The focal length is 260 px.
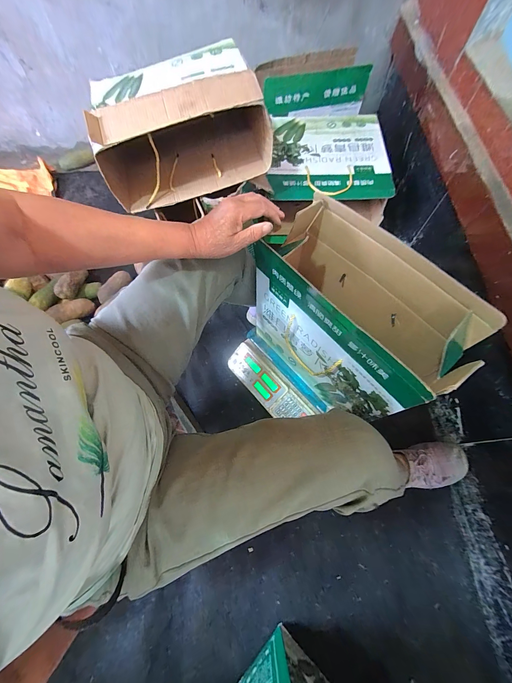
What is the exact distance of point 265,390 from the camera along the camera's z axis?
2.362 ft

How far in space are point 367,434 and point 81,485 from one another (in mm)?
287

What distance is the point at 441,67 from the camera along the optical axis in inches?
27.79

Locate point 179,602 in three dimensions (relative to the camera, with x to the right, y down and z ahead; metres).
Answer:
(-0.174, 0.588, 0.542)

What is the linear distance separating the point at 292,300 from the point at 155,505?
14.54 inches

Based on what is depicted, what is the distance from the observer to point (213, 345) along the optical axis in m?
0.826

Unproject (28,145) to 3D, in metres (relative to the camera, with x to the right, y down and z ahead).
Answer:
(-1.016, -0.864, 1.135)

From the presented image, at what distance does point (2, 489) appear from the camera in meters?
0.151

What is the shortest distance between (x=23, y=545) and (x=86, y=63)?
1.433 m

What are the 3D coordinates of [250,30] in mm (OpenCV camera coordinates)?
(-26, -1017, 908)

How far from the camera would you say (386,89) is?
990mm

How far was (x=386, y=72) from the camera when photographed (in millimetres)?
971

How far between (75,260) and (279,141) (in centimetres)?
76.2

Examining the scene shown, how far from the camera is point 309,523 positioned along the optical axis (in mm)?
607

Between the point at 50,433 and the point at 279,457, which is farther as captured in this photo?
the point at 279,457

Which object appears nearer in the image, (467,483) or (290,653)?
(290,653)

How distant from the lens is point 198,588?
55.6cm

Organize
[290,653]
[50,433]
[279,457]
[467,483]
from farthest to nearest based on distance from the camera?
1. [467,483]
2. [290,653]
3. [279,457]
4. [50,433]

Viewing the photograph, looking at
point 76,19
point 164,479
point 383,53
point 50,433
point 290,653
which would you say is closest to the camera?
point 50,433

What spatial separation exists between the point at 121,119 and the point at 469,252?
2.685 feet

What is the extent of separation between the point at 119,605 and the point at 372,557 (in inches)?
22.85

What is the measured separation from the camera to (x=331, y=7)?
900 mm

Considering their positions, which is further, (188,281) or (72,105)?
(72,105)
